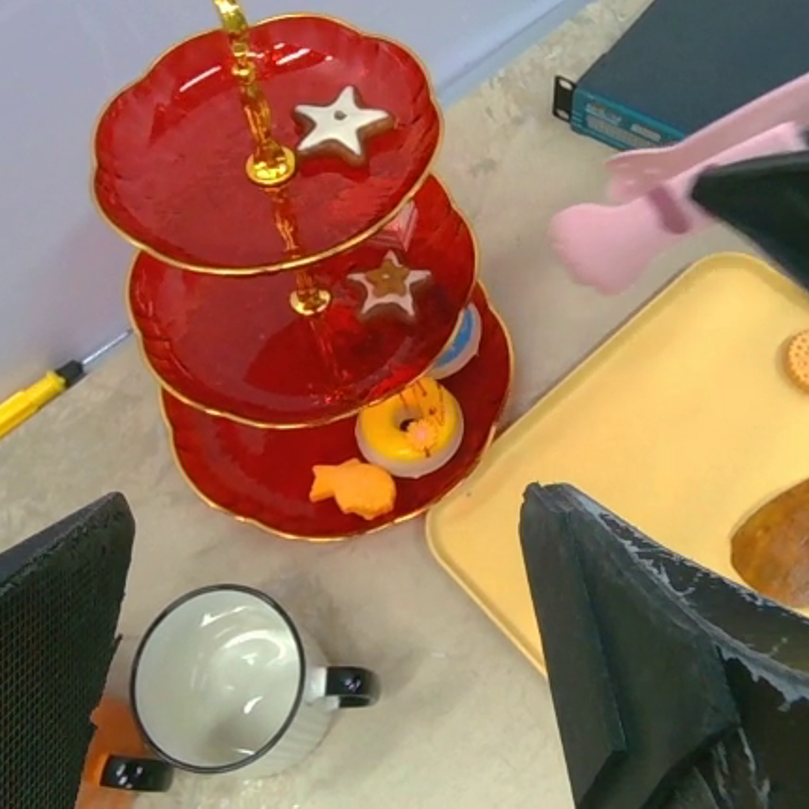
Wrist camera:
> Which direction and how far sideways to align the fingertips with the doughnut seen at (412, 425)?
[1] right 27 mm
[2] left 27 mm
1
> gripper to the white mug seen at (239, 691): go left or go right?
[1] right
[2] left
2
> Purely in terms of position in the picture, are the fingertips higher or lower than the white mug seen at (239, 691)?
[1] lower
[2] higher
2
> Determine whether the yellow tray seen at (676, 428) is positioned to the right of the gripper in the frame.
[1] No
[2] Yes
2
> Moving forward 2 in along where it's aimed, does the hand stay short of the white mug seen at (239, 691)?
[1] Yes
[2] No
1
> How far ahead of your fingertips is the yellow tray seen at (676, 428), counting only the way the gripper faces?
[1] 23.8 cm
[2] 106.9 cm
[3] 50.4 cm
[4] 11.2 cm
1
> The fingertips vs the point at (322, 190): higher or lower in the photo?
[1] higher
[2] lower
2
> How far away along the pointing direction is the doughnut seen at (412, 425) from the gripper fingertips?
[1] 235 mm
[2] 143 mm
1
